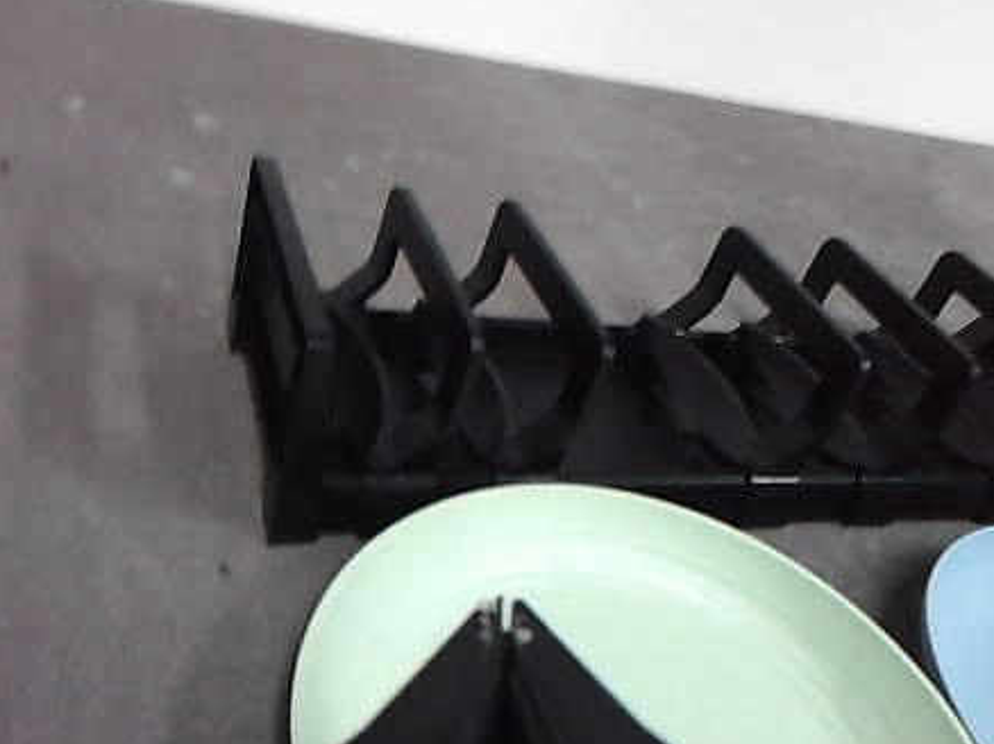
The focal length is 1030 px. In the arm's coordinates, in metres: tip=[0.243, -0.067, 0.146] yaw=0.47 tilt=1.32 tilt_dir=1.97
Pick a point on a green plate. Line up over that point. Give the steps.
Green plate: at (666, 679)
Spot straight below the gripper: below the picture
Gap right in the picture ≈ 0.095 m
Gap up in the picture ≈ 0.131 m
Picture right, in the arm's axes = (cos(yaw), sin(yaw)) = (cos(0.47), sin(0.47)) = (0.892, 0.453)
Picture up, in the arm's axes = (-sin(yaw), cos(yaw)) = (-0.453, 0.892)
Move = gap right * picture right + gap up * picture up = 0.095 * (0.892, 0.453) + 0.131 * (-0.453, 0.892) = (0.025, 0.160) m
Goal = tip + move = (0.243, -0.067) + (0.025, 0.160) = (0.268, 0.093) m
Length of the move = sqrt(0.025^2 + 0.160^2) = 0.162 m
Lined up already (within 0.02 m)? 0.162 >= 0.02, so no
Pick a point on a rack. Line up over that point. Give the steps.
Rack: at (713, 384)
Spot straight below the gripper: below the picture
Gap right in the picture ≈ 0.125 m
Gap up in the picture ≈ 0.275 m
Picture right, in the arm's axes = (cos(yaw), sin(yaw)) = (cos(0.47), sin(0.47)) = (0.892, 0.453)
Picture up, in the arm's axes = (-sin(yaw), cos(yaw)) = (-0.453, 0.892)
Move = gap right * picture right + gap up * picture up = 0.125 * (0.892, 0.453) + 0.275 * (-0.453, 0.892) = (-0.013, 0.302) m
Goal = tip + move = (0.243, -0.067) + (-0.013, 0.302) = (0.230, 0.235) m
Length of the move = sqrt((-0.013)^2 + 0.302^2) = 0.302 m
Lined up already (within 0.02 m)? 0.302 >= 0.02, so no
